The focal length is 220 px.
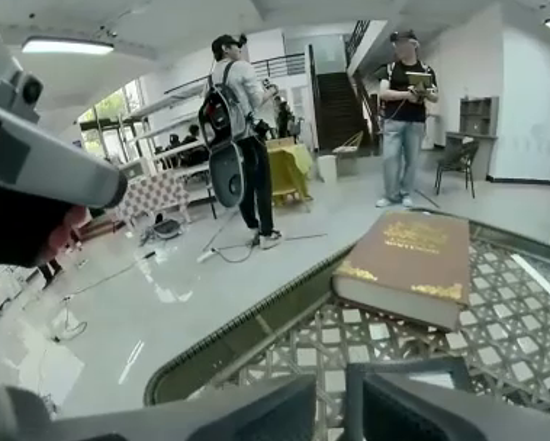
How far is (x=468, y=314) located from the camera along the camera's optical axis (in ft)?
0.596

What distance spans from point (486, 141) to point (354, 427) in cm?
397.7

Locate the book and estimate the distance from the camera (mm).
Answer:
(408, 267), 213 mm

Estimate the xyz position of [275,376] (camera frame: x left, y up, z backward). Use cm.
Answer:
(0.8, -16.1, -19.6)

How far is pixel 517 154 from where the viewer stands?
6.808 feet

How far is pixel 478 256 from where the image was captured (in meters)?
0.267

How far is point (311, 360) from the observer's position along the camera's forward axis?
202mm

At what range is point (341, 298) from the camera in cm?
25.7

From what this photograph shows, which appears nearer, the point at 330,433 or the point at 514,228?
the point at 330,433

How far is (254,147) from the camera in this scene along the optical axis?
5.330ft

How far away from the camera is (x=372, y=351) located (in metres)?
0.188

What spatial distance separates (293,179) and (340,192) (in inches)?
33.76

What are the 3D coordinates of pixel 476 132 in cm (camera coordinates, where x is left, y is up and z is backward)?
(-302.6, 160.8, -254.5)

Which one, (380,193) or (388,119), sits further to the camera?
(380,193)

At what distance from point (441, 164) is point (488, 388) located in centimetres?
285.7

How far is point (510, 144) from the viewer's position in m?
2.079

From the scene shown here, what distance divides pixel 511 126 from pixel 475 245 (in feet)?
12.159
